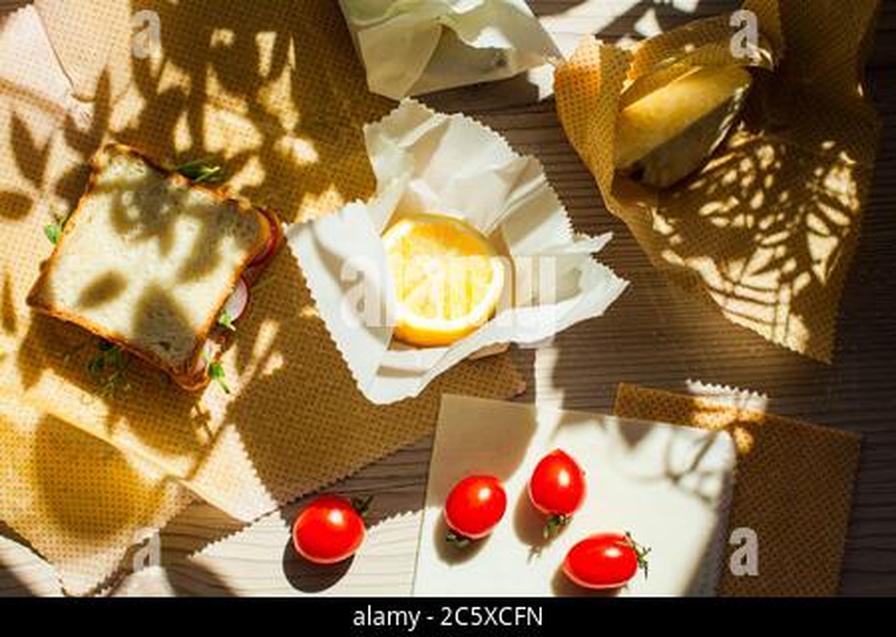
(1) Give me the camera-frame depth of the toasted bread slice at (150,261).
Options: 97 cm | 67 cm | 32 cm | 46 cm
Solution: 97 cm
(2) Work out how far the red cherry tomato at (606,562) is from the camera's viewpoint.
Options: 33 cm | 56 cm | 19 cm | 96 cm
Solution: 96 cm
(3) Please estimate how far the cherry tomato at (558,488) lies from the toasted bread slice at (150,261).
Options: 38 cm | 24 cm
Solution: 24 cm
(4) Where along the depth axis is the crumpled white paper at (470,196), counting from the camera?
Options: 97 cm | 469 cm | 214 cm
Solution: 97 cm
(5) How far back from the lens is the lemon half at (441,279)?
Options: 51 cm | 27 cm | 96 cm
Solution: 96 cm
